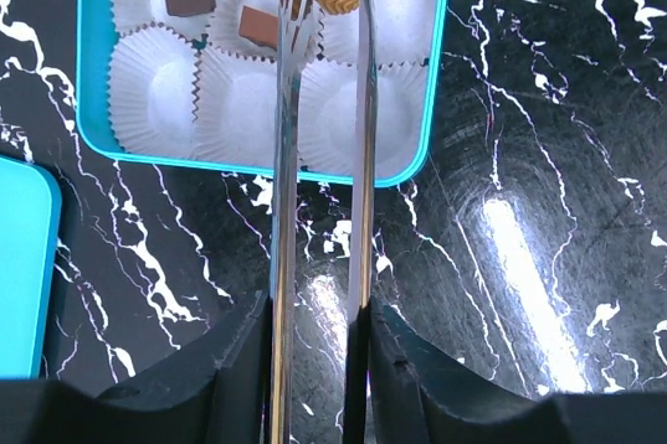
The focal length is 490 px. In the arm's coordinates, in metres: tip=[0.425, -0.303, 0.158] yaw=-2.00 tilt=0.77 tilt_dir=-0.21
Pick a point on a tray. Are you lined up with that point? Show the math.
Tray: at (96, 35)
Going straight down, the gripper lands at: (371, 250)
Error right in the picture ≈ -0.149 m
Error up in the picture ≈ 0.118 m
Picture right, in the arm's axes = (cos(yaw), sin(yaw)) = (cos(-2.00), sin(-2.00)) = (-0.416, -0.909)
Picture up, in the arm's axes = (-sin(yaw), cos(yaw)) = (0.909, -0.416)
Move = error right · picture right + error up · picture up = -0.149 · (-0.416, -0.909) + 0.118 · (0.909, -0.416) = (0.169, 0.086) m
New position = tip + move = (0.425, -0.303) + (0.169, 0.086) = (0.594, -0.217) m
Length of the move = √(0.169² + 0.086²) = 0.190 m
Lined up (within 0.02 m)? 0.190 ≥ 0.02, so no
